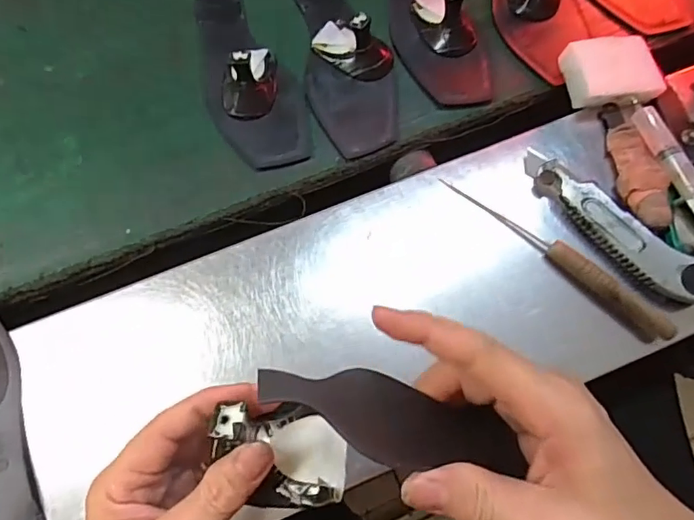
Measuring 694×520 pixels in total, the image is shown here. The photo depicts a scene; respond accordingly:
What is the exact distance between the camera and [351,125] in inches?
18.50

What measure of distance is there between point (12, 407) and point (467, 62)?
477 millimetres

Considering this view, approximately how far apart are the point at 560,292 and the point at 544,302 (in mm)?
16

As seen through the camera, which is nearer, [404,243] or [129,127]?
[404,243]

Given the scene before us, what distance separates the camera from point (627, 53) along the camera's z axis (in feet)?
1.464

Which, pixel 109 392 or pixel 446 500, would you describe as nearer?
pixel 446 500

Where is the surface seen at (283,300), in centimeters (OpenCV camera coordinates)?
(-4.9, 3.1, 40.4)

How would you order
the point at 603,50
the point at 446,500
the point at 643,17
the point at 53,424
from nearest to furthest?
the point at 446,500
the point at 53,424
the point at 603,50
the point at 643,17

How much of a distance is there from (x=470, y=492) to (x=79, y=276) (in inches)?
13.98

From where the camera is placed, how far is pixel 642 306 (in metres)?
0.385

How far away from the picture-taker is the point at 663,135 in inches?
16.91

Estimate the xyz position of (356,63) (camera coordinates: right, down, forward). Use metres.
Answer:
(0.009, -0.185, 0.481)

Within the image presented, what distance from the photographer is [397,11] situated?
510 millimetres

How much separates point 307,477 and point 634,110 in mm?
396

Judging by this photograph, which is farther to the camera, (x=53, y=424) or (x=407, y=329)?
(x=53, y=424)

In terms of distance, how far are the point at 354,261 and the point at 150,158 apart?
21.0 centimetres

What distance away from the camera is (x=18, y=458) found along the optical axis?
36.7 cm

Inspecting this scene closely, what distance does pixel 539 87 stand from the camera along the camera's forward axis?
0.483m

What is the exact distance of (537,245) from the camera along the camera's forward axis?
16.38 inches

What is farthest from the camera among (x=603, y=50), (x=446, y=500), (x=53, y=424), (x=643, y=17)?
(x=643, y=17)

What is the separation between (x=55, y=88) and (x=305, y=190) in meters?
0.270

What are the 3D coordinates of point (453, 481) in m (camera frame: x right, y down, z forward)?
(0.043, 0.088, 0.219)

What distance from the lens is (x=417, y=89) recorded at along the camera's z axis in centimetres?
48.6
